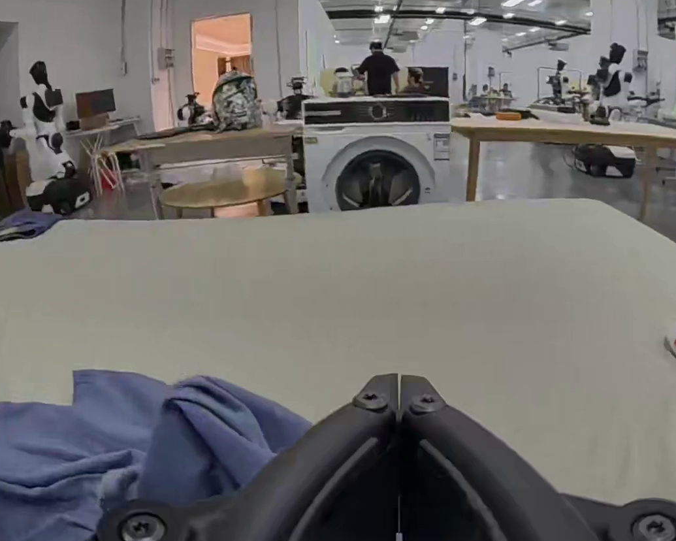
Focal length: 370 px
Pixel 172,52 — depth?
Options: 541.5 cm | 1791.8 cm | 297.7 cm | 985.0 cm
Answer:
541.5 cm
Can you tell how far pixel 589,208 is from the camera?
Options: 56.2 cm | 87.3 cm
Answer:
87.3 cm
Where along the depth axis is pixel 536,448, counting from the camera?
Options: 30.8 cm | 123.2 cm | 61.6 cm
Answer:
30.8 cm
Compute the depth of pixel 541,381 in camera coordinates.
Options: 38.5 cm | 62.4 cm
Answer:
38.5 cm
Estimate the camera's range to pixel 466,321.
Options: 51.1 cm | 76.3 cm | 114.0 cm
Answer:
51.1 cm
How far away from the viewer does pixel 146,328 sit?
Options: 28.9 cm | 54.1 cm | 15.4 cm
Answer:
54.1 cm
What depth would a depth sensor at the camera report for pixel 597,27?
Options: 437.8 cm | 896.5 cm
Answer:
437.8 cm
